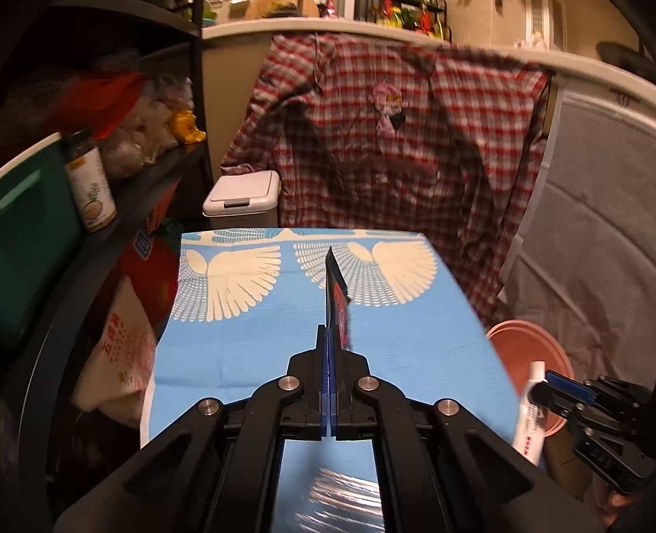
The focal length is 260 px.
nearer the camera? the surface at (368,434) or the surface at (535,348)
The surface at (368,434)
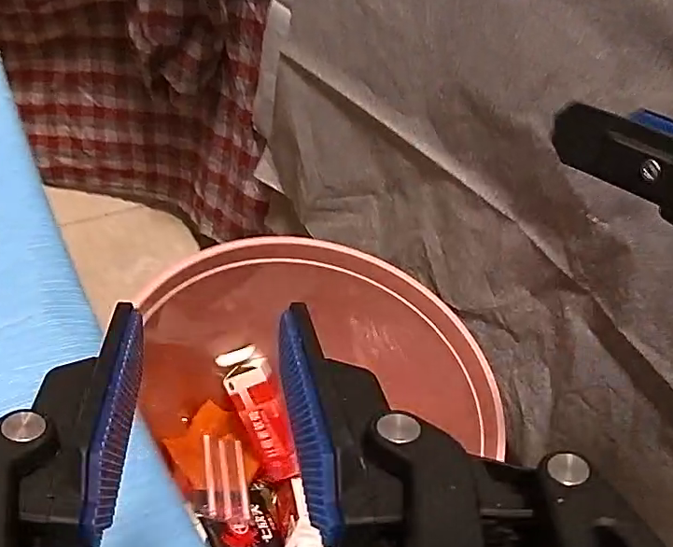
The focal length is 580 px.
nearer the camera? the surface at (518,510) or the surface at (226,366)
The surface at (518,510)
